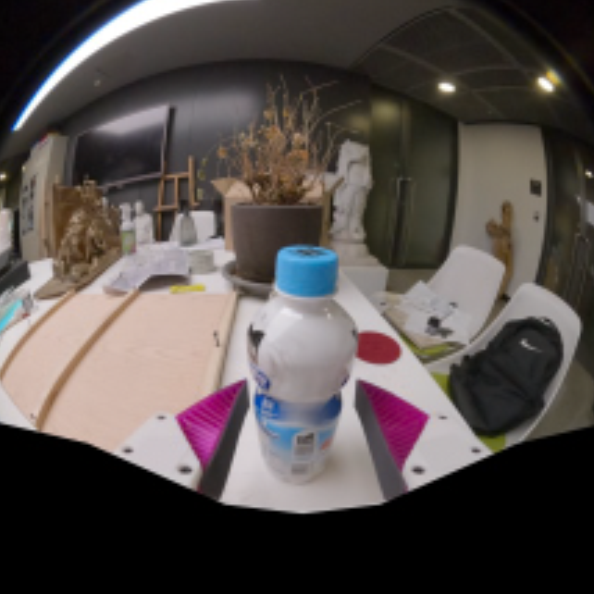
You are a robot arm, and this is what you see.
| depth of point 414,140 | 255.2cm |
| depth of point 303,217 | 50.0cm |
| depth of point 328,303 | 12.0cm |
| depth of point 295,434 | 12.7cm |
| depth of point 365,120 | 223.7cm |
